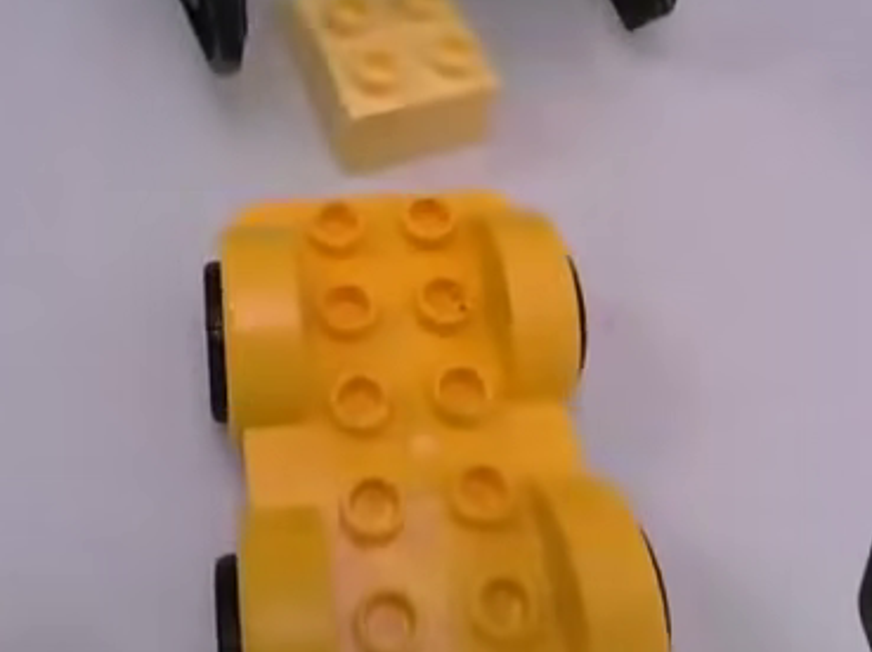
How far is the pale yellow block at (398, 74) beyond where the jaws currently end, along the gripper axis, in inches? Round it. ~4 inches
